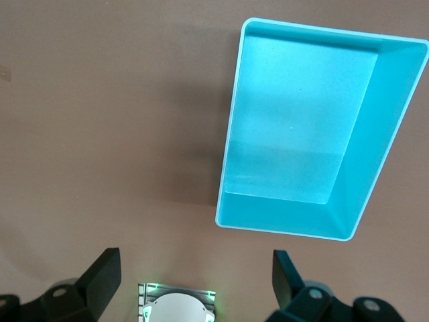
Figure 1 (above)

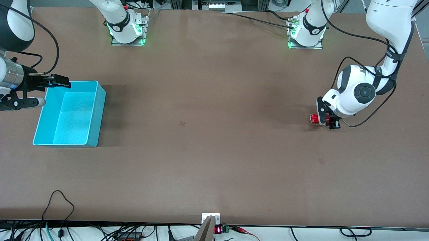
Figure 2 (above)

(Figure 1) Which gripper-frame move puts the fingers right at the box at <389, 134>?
271 mm to the right / 75 mm up / 228 mm forward.
